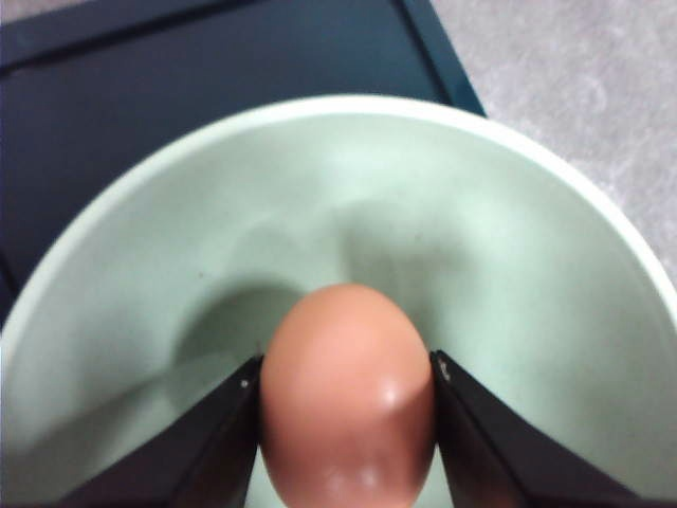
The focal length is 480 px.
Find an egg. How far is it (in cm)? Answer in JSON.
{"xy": [349, 397], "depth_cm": 9.5}
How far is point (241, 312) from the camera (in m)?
0.14
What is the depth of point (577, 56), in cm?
18.6
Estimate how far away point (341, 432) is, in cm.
9.4
